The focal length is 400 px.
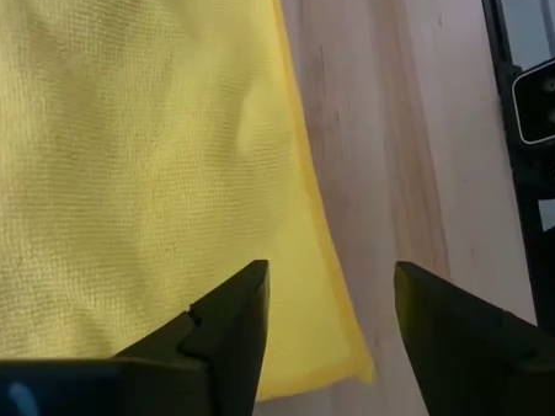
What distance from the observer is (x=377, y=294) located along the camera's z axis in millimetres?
180

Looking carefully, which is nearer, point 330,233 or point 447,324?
point 447,324

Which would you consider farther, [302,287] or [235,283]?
[302,287]

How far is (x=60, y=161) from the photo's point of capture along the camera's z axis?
0.138 metres

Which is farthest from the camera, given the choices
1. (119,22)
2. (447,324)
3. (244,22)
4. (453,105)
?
(453,105)

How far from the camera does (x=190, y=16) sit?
166 millimetres

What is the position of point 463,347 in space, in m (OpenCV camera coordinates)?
(0.033, 0.025, 0.069)

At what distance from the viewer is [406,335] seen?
9.5cm

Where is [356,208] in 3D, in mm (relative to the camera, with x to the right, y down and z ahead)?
(37, 0, 184)

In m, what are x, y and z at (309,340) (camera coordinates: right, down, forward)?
(0.013, 0.054, 0.162)

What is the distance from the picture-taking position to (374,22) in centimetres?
21.0

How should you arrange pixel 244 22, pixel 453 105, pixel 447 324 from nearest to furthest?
pixel 447 324 < pixel 244 22 < pixel 453 105

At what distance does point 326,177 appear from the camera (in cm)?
18.0

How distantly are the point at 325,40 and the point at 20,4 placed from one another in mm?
125

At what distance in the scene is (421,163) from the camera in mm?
205

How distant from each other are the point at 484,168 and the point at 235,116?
0.490 feet

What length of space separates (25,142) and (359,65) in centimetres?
15.0

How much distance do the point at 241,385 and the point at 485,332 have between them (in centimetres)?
4.5

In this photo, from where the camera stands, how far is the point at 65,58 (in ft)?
0.473

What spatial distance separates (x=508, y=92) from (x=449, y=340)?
215 mm

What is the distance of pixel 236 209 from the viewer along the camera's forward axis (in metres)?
0.160

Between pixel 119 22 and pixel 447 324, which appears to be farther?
pixel 119 22

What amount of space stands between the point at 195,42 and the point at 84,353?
0.405 feet
